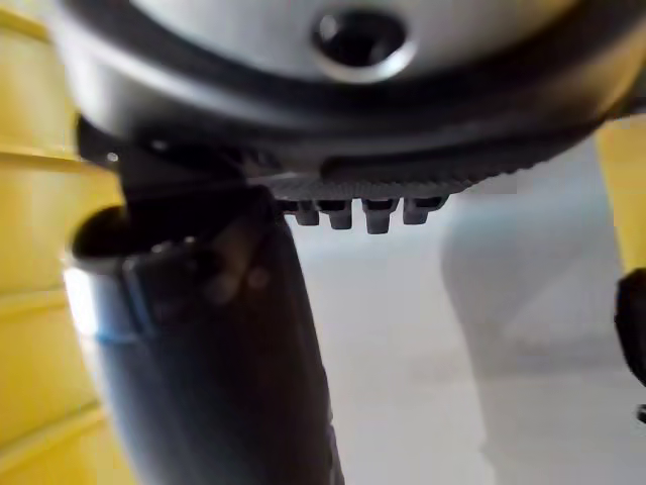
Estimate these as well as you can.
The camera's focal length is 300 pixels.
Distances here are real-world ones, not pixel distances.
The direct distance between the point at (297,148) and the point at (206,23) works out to 25 mm.
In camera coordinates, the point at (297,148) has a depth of 58 mm.
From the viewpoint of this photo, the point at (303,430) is 70 mm away.
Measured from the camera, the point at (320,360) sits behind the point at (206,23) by 24 mm.
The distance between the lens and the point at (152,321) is 46 mm.
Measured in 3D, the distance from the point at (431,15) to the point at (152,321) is 68 mm.
